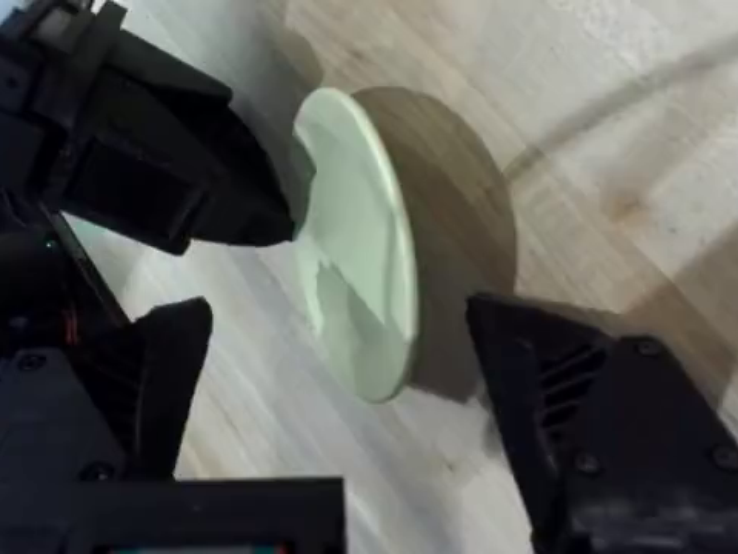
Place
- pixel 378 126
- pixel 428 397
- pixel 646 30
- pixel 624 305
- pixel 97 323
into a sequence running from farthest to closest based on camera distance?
pixel 97 323 > pixel 428 397 > pixel 378 126 > pixel 624 305 > pixel 646 30

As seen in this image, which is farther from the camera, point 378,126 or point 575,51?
point 378,126

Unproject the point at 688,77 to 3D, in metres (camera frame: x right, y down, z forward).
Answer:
(0.084, -0.053, 0.153)

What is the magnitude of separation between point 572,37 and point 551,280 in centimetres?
7.6

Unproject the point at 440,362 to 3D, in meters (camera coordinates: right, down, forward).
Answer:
(0.029, 0.035, 0.231)

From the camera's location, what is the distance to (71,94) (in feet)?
0.535

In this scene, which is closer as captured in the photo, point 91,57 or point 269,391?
point 91,57

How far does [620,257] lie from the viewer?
177mm

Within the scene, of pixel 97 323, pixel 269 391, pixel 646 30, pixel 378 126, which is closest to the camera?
pixel 646 30

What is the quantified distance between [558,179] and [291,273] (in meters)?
0.137

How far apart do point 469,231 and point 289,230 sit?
0.271 ft

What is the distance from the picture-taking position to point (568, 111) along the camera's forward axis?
174 millimetres

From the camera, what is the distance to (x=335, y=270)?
0.743ft

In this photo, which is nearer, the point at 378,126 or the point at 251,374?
the point at 378,126

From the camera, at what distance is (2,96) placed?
0.155 m

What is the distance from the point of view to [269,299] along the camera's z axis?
0.949ft

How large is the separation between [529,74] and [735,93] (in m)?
0.055

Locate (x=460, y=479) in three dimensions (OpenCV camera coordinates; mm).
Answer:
(38, 86, 242)

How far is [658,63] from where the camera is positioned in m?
0.156

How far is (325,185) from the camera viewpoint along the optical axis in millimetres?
222

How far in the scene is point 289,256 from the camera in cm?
26.9

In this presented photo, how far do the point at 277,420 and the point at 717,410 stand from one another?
213 millimetres

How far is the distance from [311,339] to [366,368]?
7.3 centimetres
